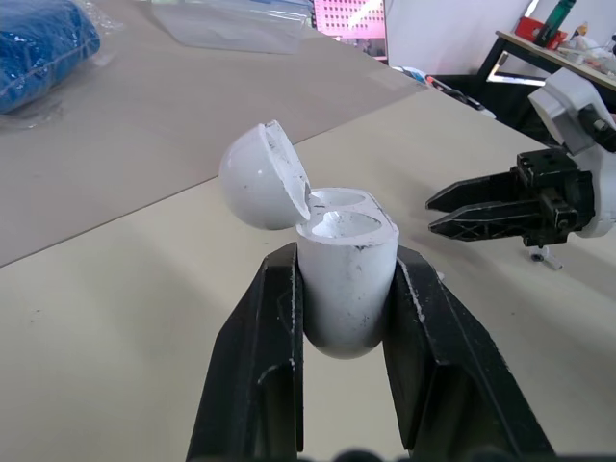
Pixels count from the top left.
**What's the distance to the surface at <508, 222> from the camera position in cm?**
25.9 cm

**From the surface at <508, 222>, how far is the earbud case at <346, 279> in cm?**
23.0 cm

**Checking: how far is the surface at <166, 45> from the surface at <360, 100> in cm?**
24.2 cm

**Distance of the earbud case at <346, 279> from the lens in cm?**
7.1 cm

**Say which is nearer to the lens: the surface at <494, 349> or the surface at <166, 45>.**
The surface at <494, 349>

